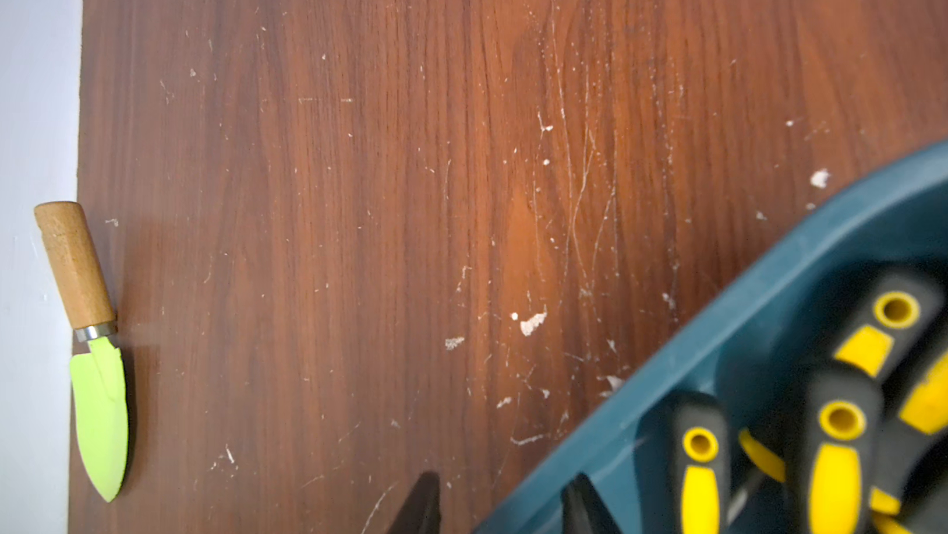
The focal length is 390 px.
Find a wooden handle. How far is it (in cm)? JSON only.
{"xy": [62, 221], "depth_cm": 25.6}
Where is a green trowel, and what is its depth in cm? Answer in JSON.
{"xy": [96, 367], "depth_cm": 26.0}
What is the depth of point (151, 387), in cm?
25.5
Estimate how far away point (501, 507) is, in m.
0.09
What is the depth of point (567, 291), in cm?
14.6
